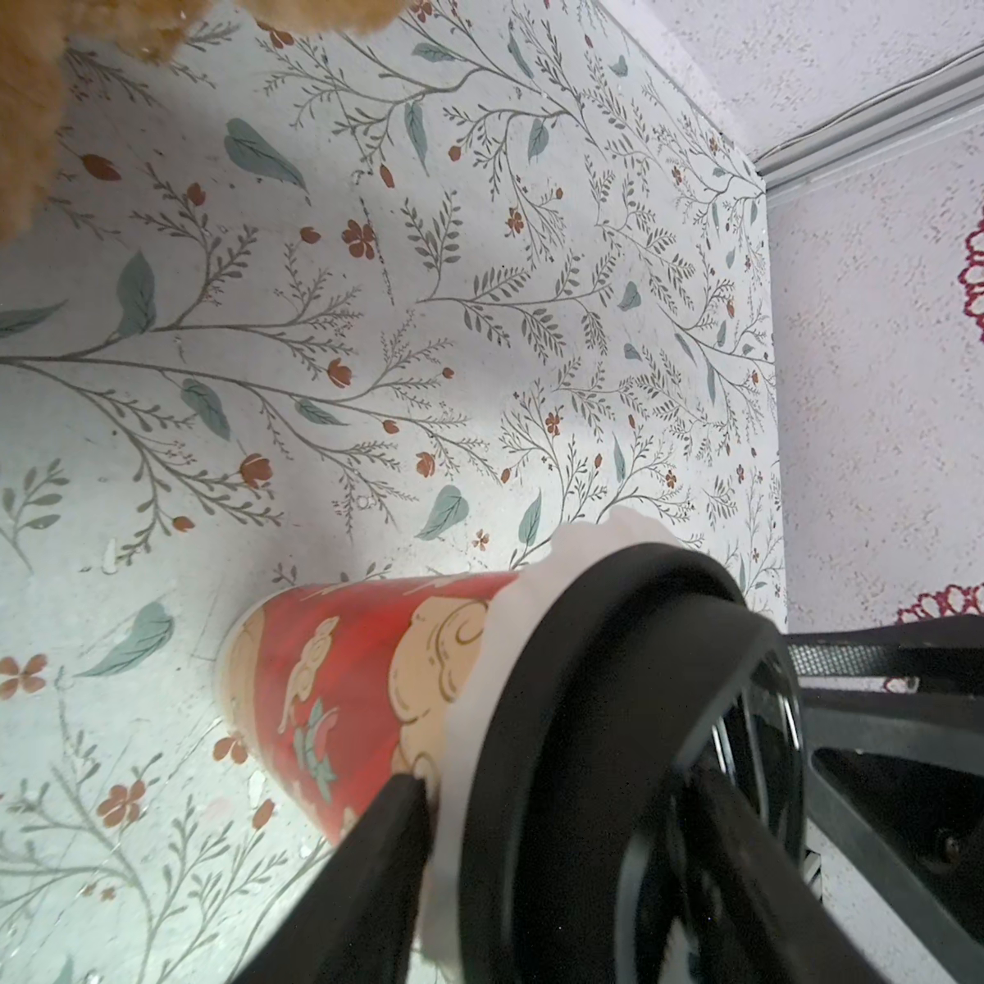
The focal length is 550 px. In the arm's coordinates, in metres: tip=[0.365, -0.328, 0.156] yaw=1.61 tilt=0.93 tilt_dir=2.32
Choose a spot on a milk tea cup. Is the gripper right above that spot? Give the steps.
Milk tea cup: at (346, 682)
Where the gripper would land: (266, 660)
Offset right in the image ≈ -0.015 m, after correcting for the viewing angle (in raw pixels, the point is right of the landing spot)
Offset up in the image ≈ 0.012 m, after correcting for the viewing angle (in raw pixels, the point is below the landing spot)
Image right, in the arm's axes = (cos(yaw), sin(yaw)) = (cos(1.61), sin(1.61)) = (-0.039, 0.999)
Image up, in the arm's axes = (-sin(yaw), cos(yaw)) = (-0.999, -0.039)
Move = offset right × image right + offset up × image up = -0.015 × (-0.039, 0.999) + 0.012 × (-0.999, -0.039) = (-0.011, -0.015) m
Goal = tip + move = (0.365, -0.328) + (-0.011, -0.015) = (0.354, -0.343) m
Length of the move = √((-0.011)² + (-0.015)²) = 0.019 m
Lined up (within 0.02 m)? 0.019 < 0.02, so yes
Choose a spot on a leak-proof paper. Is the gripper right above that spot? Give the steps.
Leak-proof paper: at (527, 603)
Where the gripper would land: (266, 660)
Offset right in the image ≈ -0.006 m, after correcting for the viewing angle (in raw pixels, the point is right of the landing spot)
Offset up in the image ≈ 0.031 m
Image right, in the arm's axes = (cos(yaw), sin(yaw)) = (cos(1.61), sin(1.61)) = (-0.039, 0.999)
Image up, in the arm's axes = (-sin(yaw), cos(yaw)) = (-0.999, -0.039)
Move = offset right × image right + offset up × image up = -0.006 × (-0.039, 0.999) + 0.031 × (-0.999, -0.039) = (-0.031, -0.007) m
Goal = tip + move = (0.365, -0.328) + (-0.031, -0.007) = (0.334, -0.335) m
Length of the move = √((-0.031)² + (-0.007)²) = 0.032 m
Lined up (within 0.02 m)? 0.032 ≥ 0.02, so no
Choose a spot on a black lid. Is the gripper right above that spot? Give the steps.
Black lid: at (585, 682)
Where the gripper would land: (266, 660)
Offset right in the image ≈ -0.004 m
Offset up in the image ≈ 0.020 m, after correcting for the viewing angle (in raw pixels, the point is below the landing spot)
Image right, in the arm's axes = (cos(yaw), sin(yaw)) = (cos(1.61), sin(1.61)) = (-0.039, 0.999)
Image up, in the arm's axes = (-sin(yaw), cos(yaw)) = (-0.999, -0.039)
Move = offset right × image right + offset up × image up = -0.004 × (-0.039, 0.999) + 0.020 × (-0.999, -0.039) = (-0.020, -0.005) m
Goal = tip + move = (0.365, -0.328) + (-0.020, -0.005) = (0.345, -0.333) m
Length of the move = √((-0.020)² + (-0.005)²) = 0.021 m
Lined up (within 0.02 m)? 0.021 ≥ 0.02, so no
